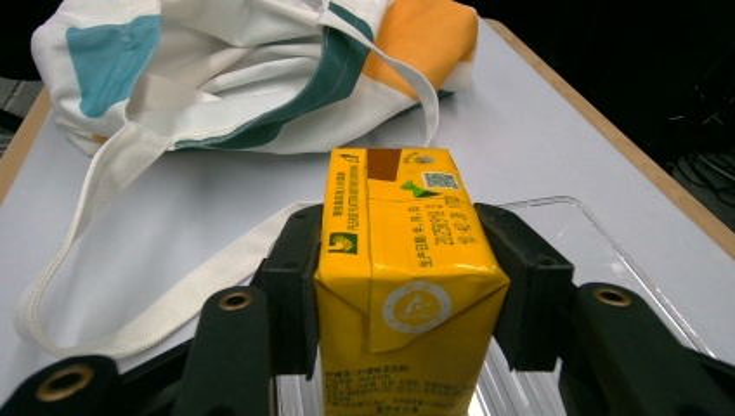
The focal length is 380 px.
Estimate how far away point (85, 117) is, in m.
0.237
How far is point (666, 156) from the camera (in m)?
1.425
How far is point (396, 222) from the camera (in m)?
0.080
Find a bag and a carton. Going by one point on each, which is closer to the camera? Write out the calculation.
Bag: at (253, 75), depth ~ 36.2 cm
Carton: at (411, 281), depth ~ 6.6 cm
Compare the depths: 6.6 < 36.2
Closer: carton
